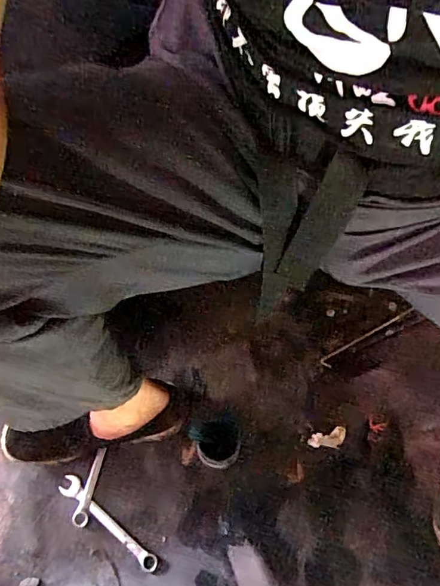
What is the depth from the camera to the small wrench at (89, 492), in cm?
66.1
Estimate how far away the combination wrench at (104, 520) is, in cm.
64.1
